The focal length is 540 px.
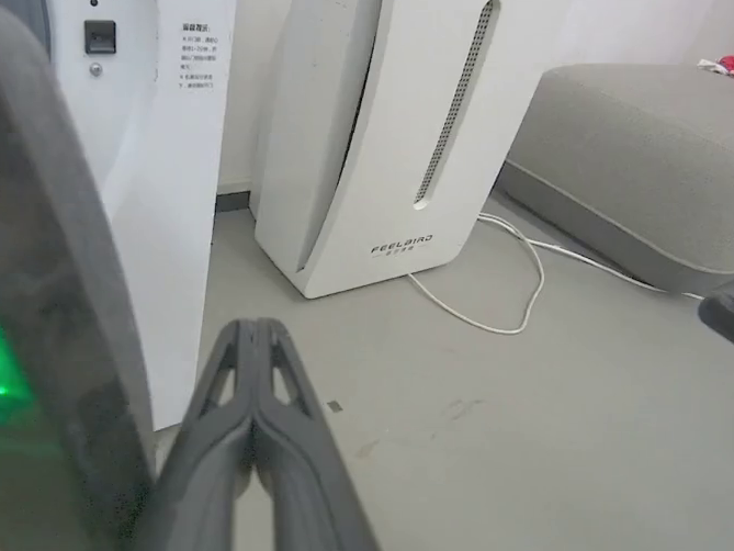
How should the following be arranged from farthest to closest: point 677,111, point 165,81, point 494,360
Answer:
point 677,111 > point 494,360 > point 165,81

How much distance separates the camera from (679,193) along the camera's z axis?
114.6 centimetres

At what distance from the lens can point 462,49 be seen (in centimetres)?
73.6

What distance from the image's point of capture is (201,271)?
49.9 centimetres

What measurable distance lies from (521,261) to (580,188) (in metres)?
0.204

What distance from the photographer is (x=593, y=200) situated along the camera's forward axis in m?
1.262

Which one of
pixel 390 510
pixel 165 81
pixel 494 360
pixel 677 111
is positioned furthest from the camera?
pixel 677 111

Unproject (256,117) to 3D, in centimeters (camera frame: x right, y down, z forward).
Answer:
(-21.4, -30.1, 101.6)

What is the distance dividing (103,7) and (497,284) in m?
0.945

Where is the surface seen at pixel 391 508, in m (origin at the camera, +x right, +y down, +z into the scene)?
(0.028, 0.291, 0.668)

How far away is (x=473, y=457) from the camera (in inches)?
30.40

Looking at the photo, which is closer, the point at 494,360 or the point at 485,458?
the point at 485,458

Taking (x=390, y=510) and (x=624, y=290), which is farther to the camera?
(x=624, y=290)

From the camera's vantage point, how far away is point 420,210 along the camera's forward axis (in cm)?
91.7

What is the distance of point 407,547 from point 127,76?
575 mm

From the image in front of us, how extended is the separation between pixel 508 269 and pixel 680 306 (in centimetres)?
37.9

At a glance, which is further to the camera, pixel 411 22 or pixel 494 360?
pixel 494 360

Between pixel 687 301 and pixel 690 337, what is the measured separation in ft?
0.447

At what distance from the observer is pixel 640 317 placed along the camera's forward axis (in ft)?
3.882

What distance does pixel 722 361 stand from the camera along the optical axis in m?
1.130

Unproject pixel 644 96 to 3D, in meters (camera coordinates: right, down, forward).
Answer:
(0.565, -0.371, 1.235)

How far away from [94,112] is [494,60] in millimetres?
573

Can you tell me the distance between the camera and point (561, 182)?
1.298 metres
